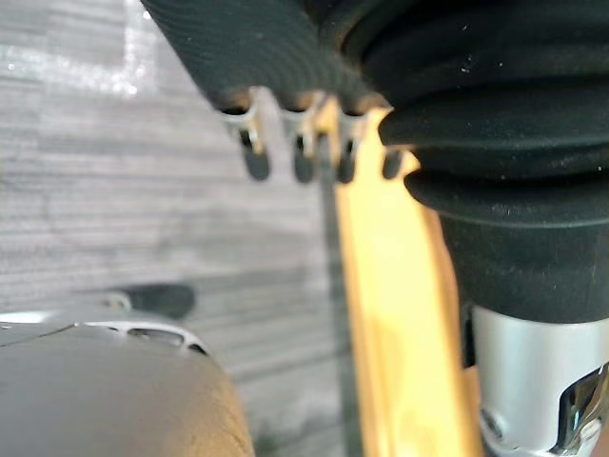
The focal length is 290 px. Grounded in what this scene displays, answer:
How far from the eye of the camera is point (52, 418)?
101 millimetres

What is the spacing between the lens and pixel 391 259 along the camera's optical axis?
1.544 feet

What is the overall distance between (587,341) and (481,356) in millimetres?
25

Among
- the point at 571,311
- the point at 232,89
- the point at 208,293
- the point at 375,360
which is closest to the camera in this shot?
the point at 571,311

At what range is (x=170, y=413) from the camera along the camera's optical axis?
12.6 cm

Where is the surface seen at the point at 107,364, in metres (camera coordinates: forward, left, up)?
(0.152, 0.108, -0.066)

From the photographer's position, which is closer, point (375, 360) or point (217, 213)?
point (375, 360)

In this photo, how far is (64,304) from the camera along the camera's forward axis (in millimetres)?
440

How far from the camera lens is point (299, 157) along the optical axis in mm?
189

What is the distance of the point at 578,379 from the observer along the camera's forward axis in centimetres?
6.9

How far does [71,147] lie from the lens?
1.573 ft

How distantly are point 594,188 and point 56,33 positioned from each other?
759 millimetres

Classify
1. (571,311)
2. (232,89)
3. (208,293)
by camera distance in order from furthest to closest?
(208,293) > (232,89) > (571,311)

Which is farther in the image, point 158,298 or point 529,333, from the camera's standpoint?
point 158,298

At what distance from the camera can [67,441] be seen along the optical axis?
0.092 meters

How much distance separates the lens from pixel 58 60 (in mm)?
493

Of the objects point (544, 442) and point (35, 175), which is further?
point (35, 175)

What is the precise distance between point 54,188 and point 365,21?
0.583m

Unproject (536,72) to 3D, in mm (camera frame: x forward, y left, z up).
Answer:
(47, -37, 27)

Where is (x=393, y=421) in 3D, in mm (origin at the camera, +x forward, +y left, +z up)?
(417, -116, -263)

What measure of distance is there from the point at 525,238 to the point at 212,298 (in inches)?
20.97

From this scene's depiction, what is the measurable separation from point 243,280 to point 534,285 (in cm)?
53.1

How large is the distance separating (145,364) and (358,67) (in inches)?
7.11
